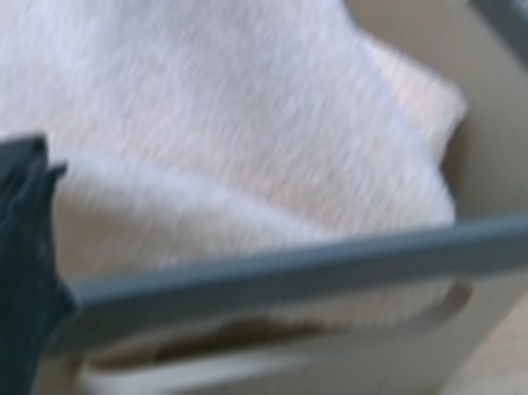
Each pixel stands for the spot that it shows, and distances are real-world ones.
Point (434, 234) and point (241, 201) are 3.8 centimetres apart.
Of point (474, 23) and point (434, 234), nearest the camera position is point (434, 234).
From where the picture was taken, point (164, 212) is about 15.9 centimetres away.
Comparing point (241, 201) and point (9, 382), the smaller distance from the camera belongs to point (9, 382).
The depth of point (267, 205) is 16.7 centimetres.
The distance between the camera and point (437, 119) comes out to 23.4 centimetres.
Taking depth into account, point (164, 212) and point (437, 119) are 10.6 centimetres apart.
